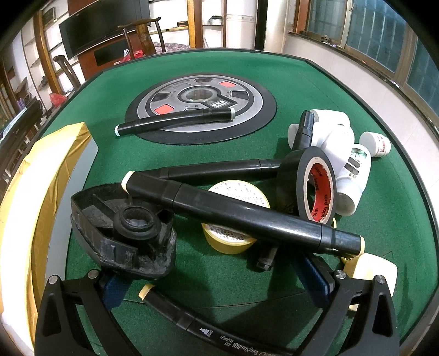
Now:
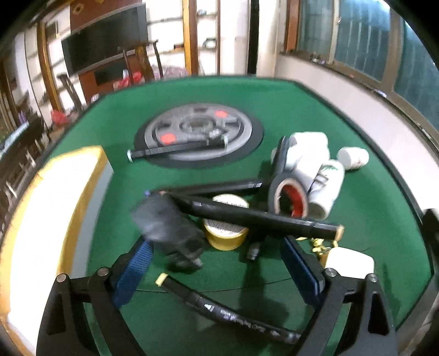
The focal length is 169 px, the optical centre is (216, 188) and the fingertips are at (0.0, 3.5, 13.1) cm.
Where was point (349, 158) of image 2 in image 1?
[373, 144]
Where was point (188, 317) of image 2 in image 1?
[181, 337]
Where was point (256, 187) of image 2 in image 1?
[273, 168]
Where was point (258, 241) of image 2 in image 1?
[270, 247]
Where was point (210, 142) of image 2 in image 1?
[213, 113]
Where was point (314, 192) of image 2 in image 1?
[343, 179]
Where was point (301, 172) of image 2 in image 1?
[330, 152]
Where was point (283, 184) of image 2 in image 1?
[313, 164]
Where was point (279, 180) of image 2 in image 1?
[309, 157]
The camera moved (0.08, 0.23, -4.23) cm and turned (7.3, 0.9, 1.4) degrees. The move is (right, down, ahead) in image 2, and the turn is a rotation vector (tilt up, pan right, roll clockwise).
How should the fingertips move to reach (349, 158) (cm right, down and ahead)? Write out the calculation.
Same point in image 1: (373, 144)
Lens distortion: too large to triangulate
Estimated depth ≈ 19.9 cm
Right of the camera ≈ 20.5 cm
Down from the camera ≈ -4.6 cm
Offset = (right, down, depth) − fingertips = (20.5, -4.6, 19.9) − (0.0, 3.5, 13.1) = (20.5, -8.1, 6.8) cm
Would the fingertips close on that exact spot? no
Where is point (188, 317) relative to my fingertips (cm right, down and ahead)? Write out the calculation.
Same point in image 1: (181, 337)
Lens distortion: too large to triangulate
Estimated depth ≈ 10.6 cm
Right of the camera ≈ -2.3 cm
Down from the camera ≈ 10.5 cm
Offset = (right, down, depth) − fingertips = (-2.3, 10.5, 10.6) − (0.0, 3.5, 13.1) = (-2.3, 7.0, -2.5) cm
Would the fingertips close on that exact spot? no
